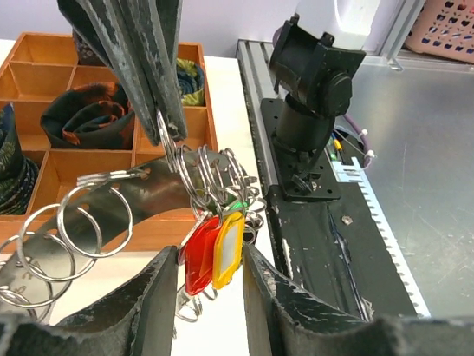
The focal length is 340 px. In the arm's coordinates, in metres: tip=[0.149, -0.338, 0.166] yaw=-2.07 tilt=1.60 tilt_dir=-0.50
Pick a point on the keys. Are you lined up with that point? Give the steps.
Keys: at (213, 253)
Where the gripper would land, going straight down: (208, 251)
Error right in the image ≈ 0.002 m
Error up in the image ≈ -0.004 m
Image right, in the arm's axes = (cos(yaw), sin(yaw)) = (cos(-2.07), sin(-2.07)) = (-0.479, -0.878)
Image up, in the arm's axes = (-sin(yaw), cos(yaw)) = (0.878, -0.479)
Move = error right * image right + error up * image up = 0.002 * (-0.479, -0.878) + (-0.004) * (0.878, -0.479) = (-0.004, 0.000) m
Goal = tip + move = (0.149, -0.338) + (-0.004, 0.000) = (0.145, -0.338) m
Length of the move = sqrt((-0.004)^2 + 0.000^2) = 0.004 m
Lined up (within 0.02 m)? 0.004 < 0.02, so yes
